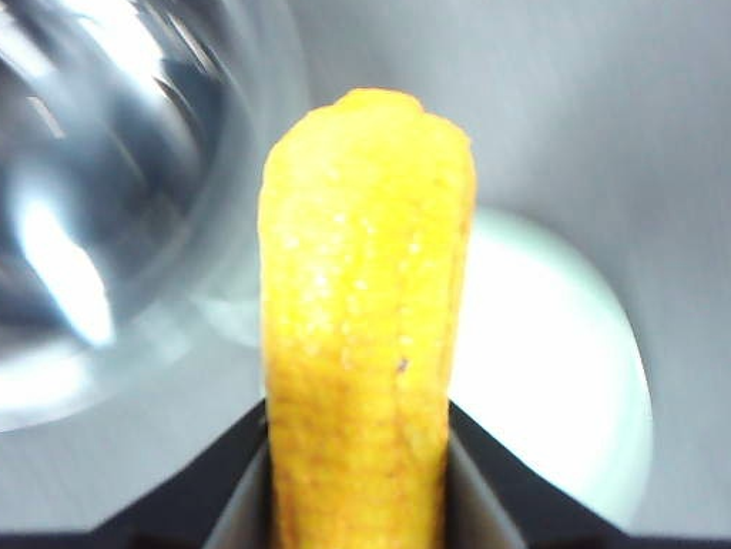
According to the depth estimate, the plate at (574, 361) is 14 inches from the camera.
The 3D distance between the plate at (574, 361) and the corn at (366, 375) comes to 12 inches.
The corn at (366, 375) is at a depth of 4 inches.
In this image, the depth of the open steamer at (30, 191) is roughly 13 inches.
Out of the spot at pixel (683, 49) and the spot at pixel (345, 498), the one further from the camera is the spot at pixel (683, 49).
